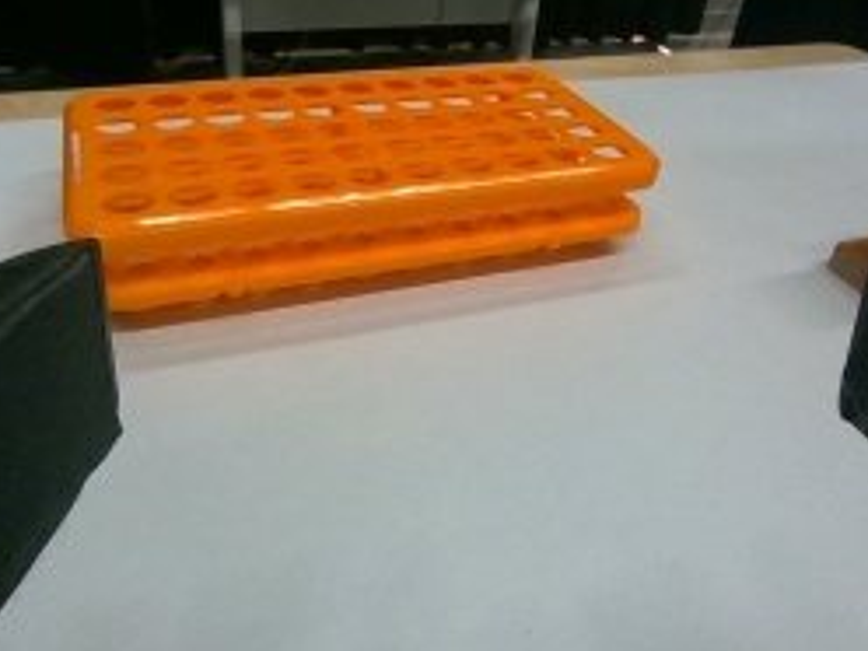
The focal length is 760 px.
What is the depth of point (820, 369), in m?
0.295
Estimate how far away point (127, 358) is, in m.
0.270
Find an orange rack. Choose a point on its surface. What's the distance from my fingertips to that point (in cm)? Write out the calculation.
Where the fingertips would meet: pixel (476, 287), depth ≈ 11.2 cm
Orange rack: pixel (260, 183), depth ≈ 29.4 cm
Forward = object depth - fingertip depth = 29.4 - 11.2 = 18.2 cm
Right of the fingertips ≈ -6.6 cm
Down from the fingertips ≈ -2.9 cm
Total distance = √(forward² + right² + down²) = √(18.2² + (-6.6)² + (-2.9)²) = 19.6 cm
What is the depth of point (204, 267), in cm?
28.2
